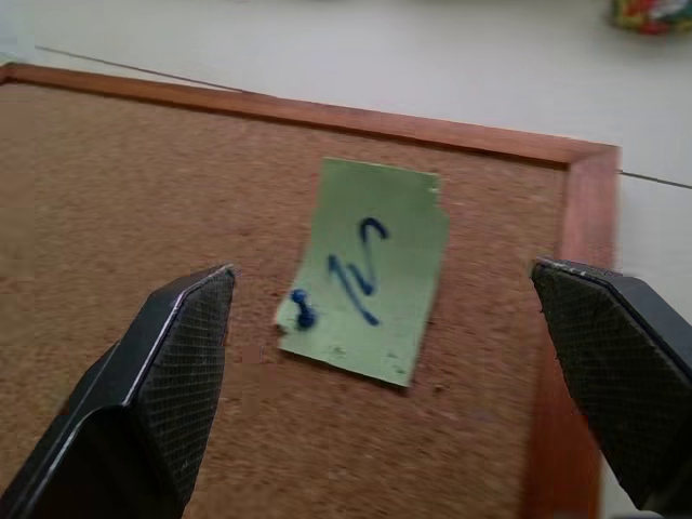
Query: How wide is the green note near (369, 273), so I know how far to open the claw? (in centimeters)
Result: My estimate is 5.0 centimeters.
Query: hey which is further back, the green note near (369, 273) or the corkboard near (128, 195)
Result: I think the corkboard.
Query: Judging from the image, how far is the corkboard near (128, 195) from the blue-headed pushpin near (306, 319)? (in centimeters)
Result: They're about 11.6 centimeters apart.
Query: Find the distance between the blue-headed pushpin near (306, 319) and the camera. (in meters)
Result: Close to 0.143 meters.
